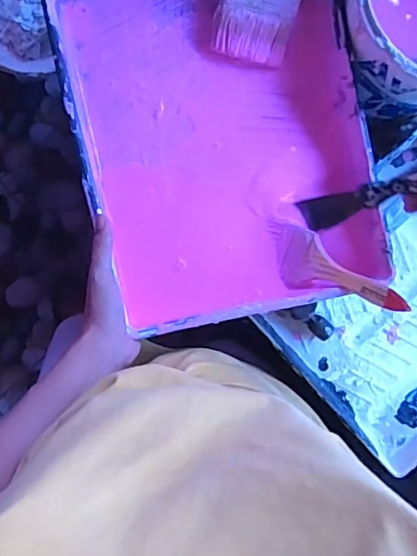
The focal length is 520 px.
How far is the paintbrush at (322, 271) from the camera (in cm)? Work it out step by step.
Edges: (275, 222), (401, 312)
Physical size across the line of sight ≈ 15.4 cm
Size in pixels = sqrt((401 - 275)^2 + (312 - 222)^2) = 155 px
Distance = focal length * physical size / size in pixels = 520 * 15.4 / 155 = 51.7 cm
